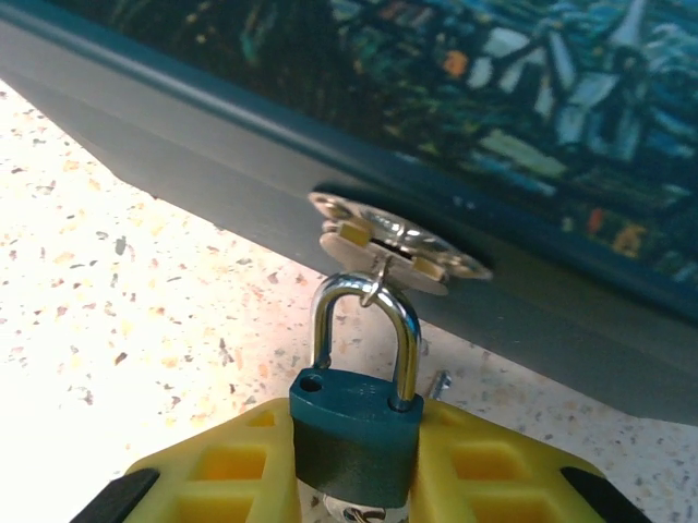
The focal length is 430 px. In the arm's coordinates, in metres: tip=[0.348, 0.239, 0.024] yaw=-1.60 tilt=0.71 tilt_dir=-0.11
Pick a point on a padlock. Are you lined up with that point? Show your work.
Padlock: at (357, 420)
Spot straight below the gripper: (356, 424)
Gap right in the picture ≈ -0.001 m
Gap up in the picture ≈ 0.002 m
Picture right, in the arm's axes = (cos(yaw), sin(yaw)) = (cos(-1.60), sin(-1.60)) = (-0.029, -1.000)
Picture up, in the arm's axes = (-sin(yaw), cos(yaw)) = (1.000, -0.029)
Move = gap right × picture right + gap up × picture up = -0.001 × (-0.029, -1.000) + 0.002 × (1.000, -0.029) = (0.002, 0.001) m
New position = tip + move = (0.348, 0.239) + (0.002, 0.001) = (0.350, 0.240) m
Distance to move = √(0.002² + 0.001²) = 0.002 m
Lined up (within 0.02 m)? 0.002 < 0.02, so yes
